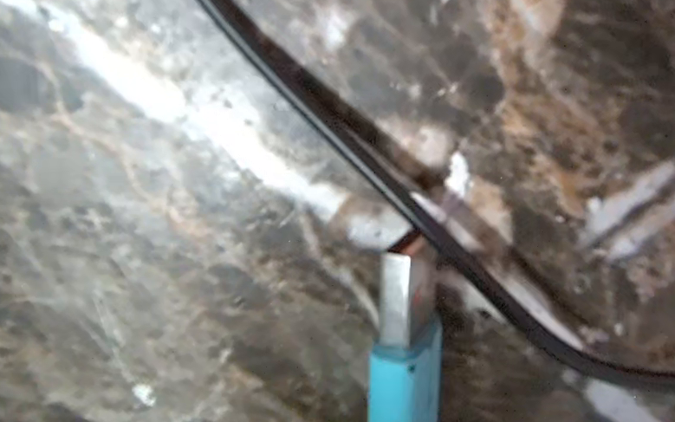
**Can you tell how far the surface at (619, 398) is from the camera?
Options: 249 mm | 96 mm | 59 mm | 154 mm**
96 mm

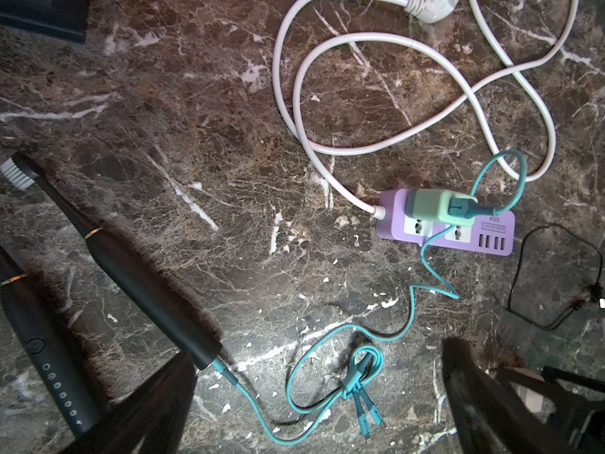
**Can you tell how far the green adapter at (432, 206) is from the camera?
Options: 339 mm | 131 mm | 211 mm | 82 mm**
211 mm

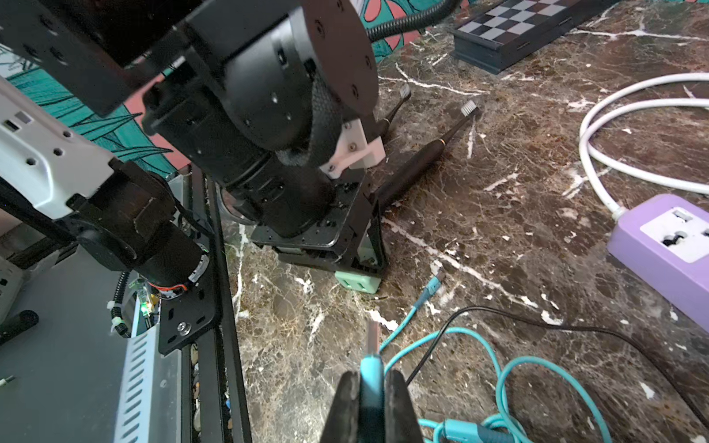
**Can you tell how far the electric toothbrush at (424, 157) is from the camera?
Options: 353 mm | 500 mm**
353 mm

